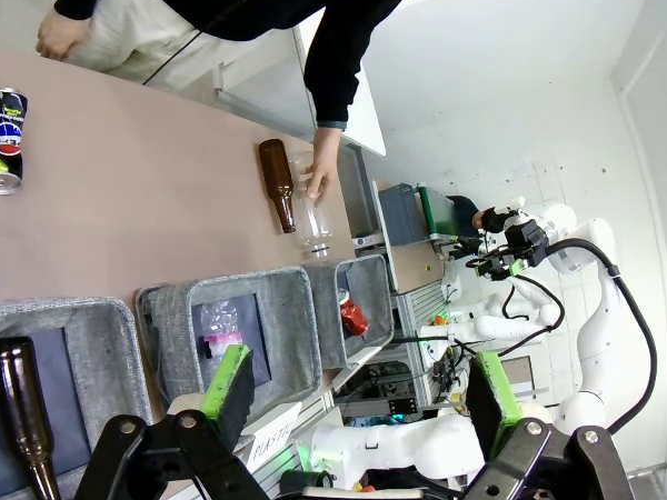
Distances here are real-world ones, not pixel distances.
Between point x=297, y=207 and point x=424, y=73, the distance is 240.4 cm.
Between point x=396, y=87 and point x=55, y=162, the distance is 296.4 cm.
Between point x=61, y=272 and point x=45, y=131, the distance is 18.1 cm.
Checking point x=55, y=162 against point x=453, y=62, the farther from the camera turns out to be point x=453, y=62.
The camera sees point x=297, y=207 at a depth of 92.2 cm.
